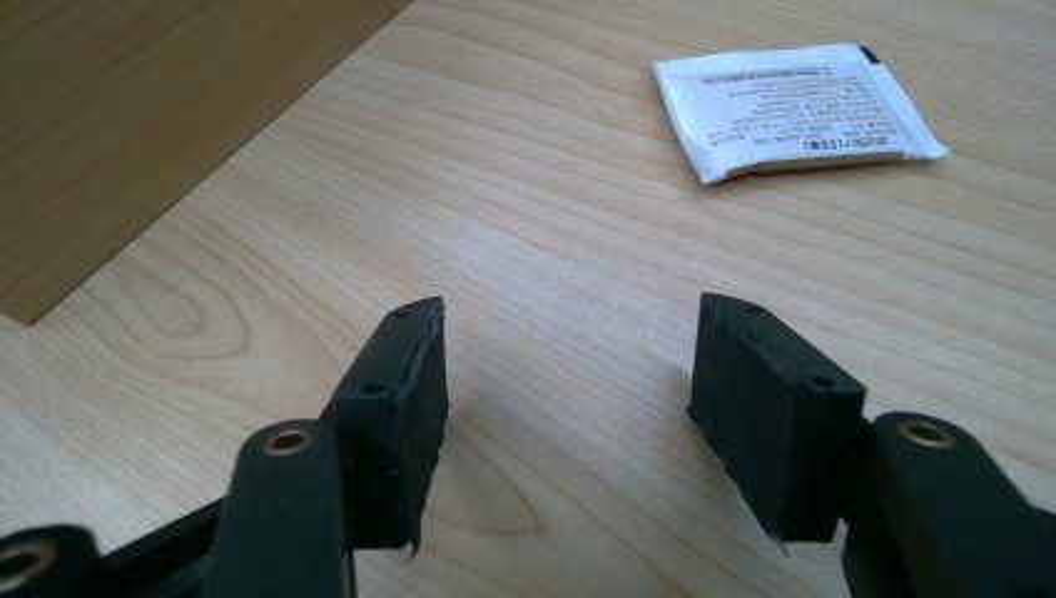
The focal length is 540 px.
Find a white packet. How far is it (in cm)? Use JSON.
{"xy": [808, 105], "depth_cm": 13.8}
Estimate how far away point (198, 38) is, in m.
0.132
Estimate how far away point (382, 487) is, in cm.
6.7
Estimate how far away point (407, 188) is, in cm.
14.3
